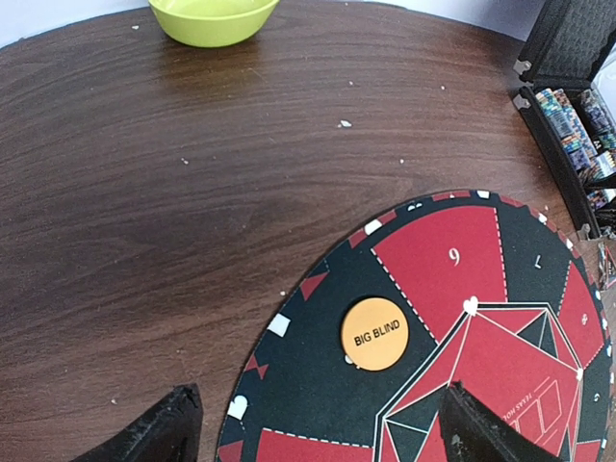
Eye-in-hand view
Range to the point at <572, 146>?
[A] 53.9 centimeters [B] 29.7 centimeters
[B]
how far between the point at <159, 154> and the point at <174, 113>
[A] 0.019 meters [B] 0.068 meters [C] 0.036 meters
[C]
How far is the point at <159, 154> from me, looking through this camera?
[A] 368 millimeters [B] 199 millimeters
[B]
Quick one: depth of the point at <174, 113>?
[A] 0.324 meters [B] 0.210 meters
[B]
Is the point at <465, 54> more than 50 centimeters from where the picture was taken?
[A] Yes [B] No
[B]
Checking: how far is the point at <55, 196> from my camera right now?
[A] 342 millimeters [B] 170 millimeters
[B]
